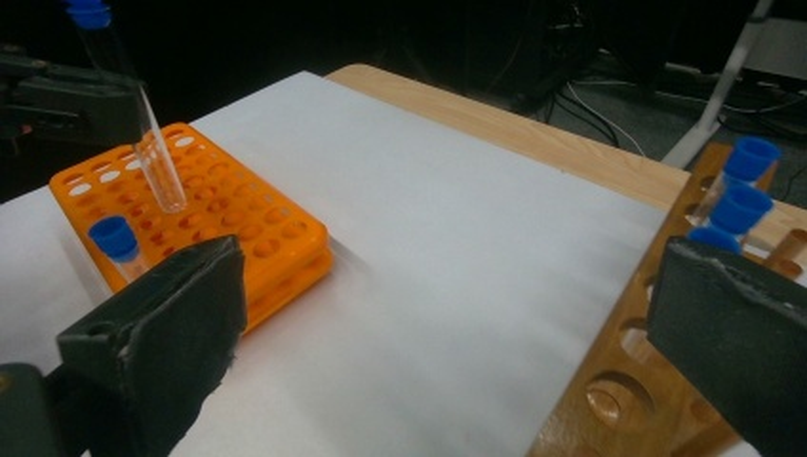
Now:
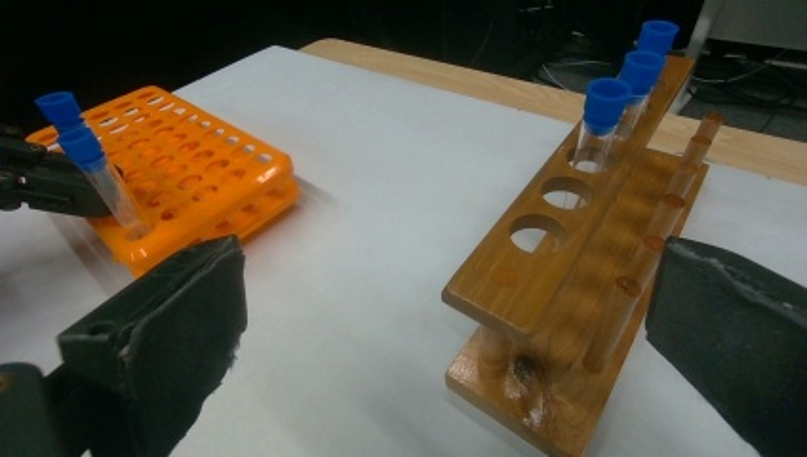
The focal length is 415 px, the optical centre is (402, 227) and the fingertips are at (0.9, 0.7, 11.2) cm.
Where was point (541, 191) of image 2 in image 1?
[619, 332]
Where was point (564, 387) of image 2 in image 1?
out of view
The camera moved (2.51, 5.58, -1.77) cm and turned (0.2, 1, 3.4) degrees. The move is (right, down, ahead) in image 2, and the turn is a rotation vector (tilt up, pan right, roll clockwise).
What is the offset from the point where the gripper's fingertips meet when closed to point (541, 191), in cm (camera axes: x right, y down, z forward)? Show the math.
Match in image 1: (619, 332)
Lens distortion: small
Without the rotation = (619, 332) rotated by (-0.2, -1, -3.4) degrees = (616, 320)
Disparity in y = 320 - 191 = 129 px
Pixels from centre = 320 - 227 = 93 px
Depth = (focal length × move down - pixels from centre × move ahead) / disparity = (415 × 5.58 - 93 × (-1.77)) / 129 = (2315.7 - (-164.61)) / 129 = 2480.31 / 129 = 19.2 cm
Right of the camera = (x - centre x) × depth / focal length = (541 - 402) × 19.2 / 415 = 6.4 cm
Down from the camera = (y - centre y) × depth / focal length = (191 - 227) × 19.2 / 415 = -1.7 cm
Offset = (right, down, depth) - fingertips = (6.4, -1.7, 19.2) - (0.9, 0.7, 11.2) = (5.5, -2.4, 8.0) cm
Is that point where the fingertips would close? no
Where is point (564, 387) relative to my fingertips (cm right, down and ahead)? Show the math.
Match in image 1: out of view, so can't triangulate
Depth by eye ≈ 19.2 cm
Right of the camera = (x - centre x) × depth / focal length = (564 - 402) × 19.2 / 415 = 7.5 cm
Down from the camera = (y - centre y) × depth / focal length = (387 - 227) × 19.2 / 415 = 7.4 cm
Offset = (right, down, depth) - fingertips = (7.5, 7.4, 19.2) - (0.9, 0.7, 11.2) = (6.6, 6.7, 8.0) cm
Is that point where the fingertips would close? no
